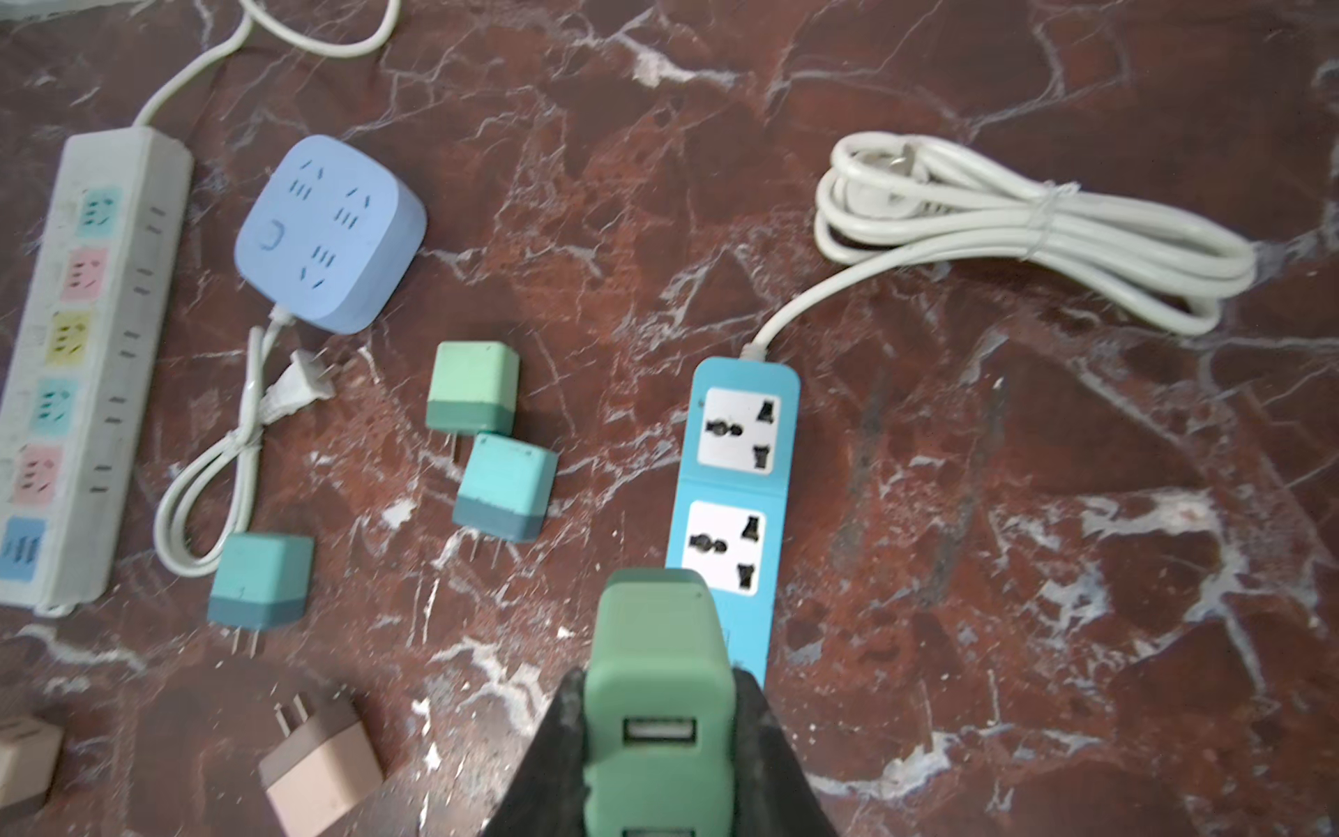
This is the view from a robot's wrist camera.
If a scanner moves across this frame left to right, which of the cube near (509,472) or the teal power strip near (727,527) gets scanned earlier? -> the cube
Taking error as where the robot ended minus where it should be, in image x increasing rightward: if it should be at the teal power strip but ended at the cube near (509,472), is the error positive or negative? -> negative
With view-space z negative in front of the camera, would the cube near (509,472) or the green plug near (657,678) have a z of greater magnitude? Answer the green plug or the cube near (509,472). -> the cube
